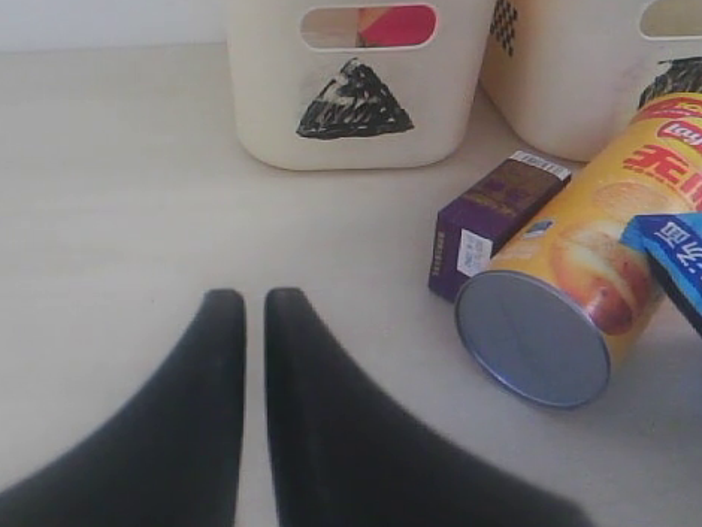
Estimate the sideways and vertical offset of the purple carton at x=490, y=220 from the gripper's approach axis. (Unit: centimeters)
The alignment correction needed for the purple carton at x=490, y=220 in the gripper's own frame is 11.3 cm right and 7.7 cm down.

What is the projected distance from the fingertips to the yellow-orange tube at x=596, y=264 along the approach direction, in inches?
The forward distance from the fingertips along the tool axis to the yellow-orange tube at x=596, y=264 is 7.1 in.

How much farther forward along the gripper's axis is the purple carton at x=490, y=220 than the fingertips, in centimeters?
The axial distance from the jaws to the purple carton at x=490, y=220 is 22.9 cm.

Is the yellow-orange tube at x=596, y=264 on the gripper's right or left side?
To center on the yellow-orange tube at x=596, y=264, the arm must translate right.

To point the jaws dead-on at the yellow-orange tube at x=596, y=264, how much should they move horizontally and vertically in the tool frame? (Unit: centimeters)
In the end effector's frame, pointing the fingers straight at the yellow-orange tube at x=596, y=264 calls for a shift of 14.2 cm right and 7.5 cm down.

